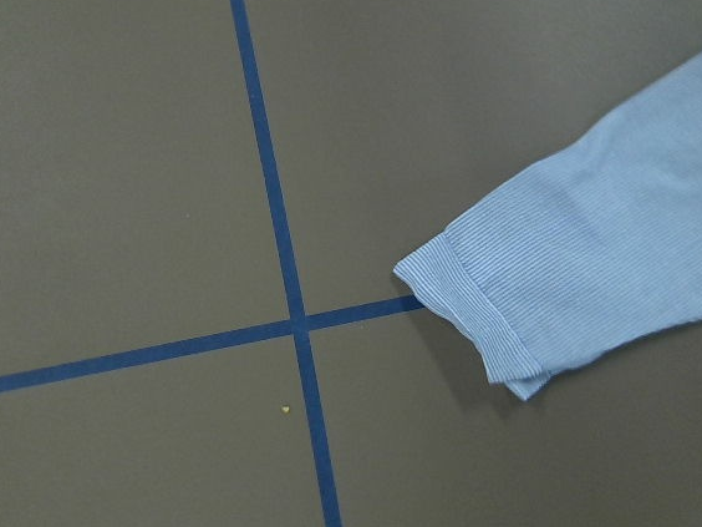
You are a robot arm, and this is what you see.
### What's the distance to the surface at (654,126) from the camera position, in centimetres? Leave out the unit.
40.7

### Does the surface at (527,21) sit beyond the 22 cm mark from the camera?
Yes

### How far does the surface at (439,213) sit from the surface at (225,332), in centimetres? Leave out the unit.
16.3

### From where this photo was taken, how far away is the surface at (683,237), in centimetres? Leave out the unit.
39.3

